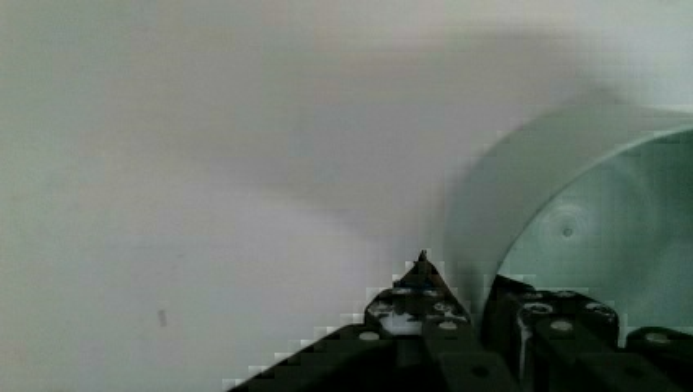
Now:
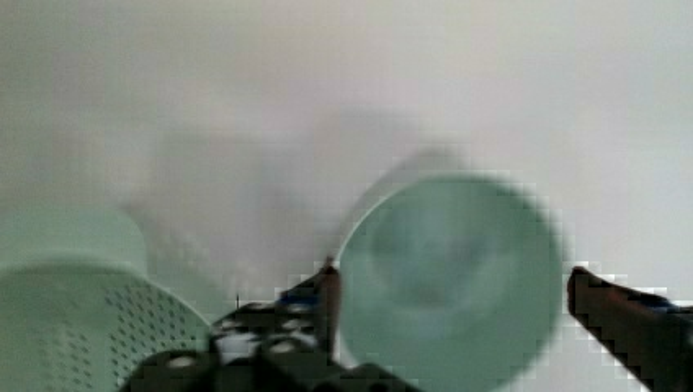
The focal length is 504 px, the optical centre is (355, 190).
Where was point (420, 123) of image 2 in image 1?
out of view
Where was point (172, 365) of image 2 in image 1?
on the gripper
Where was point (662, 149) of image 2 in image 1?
out of view
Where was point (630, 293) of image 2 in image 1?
on the gripper
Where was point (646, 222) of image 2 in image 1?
out of view
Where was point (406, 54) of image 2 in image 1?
out of view
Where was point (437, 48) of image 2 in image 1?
out of view
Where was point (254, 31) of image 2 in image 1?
out of view
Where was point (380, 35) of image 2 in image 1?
out of view
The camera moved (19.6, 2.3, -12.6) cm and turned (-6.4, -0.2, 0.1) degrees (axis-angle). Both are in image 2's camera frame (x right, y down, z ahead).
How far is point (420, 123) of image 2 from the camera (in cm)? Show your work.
In image 1: out of view, so can't triangulate
Estimated depth ≈ 30.0 cm
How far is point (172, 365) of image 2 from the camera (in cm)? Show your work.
In image 1: it moves with the camera, so can't triangulate
Estimated depth ≈ 9.6 cm
